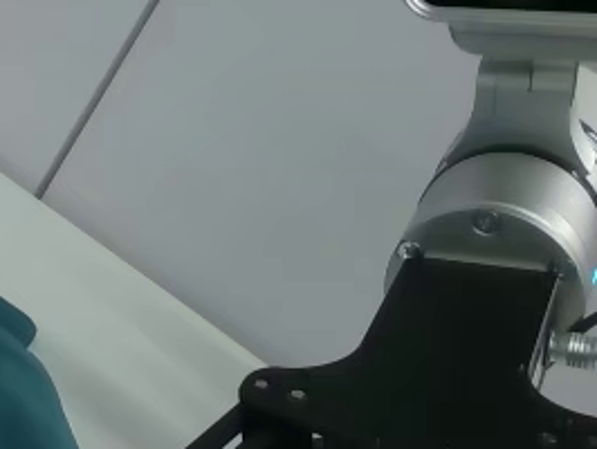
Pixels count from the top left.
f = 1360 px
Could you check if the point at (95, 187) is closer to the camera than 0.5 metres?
no
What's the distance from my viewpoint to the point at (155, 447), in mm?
615 millimetres
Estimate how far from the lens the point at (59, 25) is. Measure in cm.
87.0 centimetres
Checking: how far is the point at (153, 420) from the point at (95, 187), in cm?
27.0 centimetres
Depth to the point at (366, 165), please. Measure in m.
0.850 metres
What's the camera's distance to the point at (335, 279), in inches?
33.9 inches
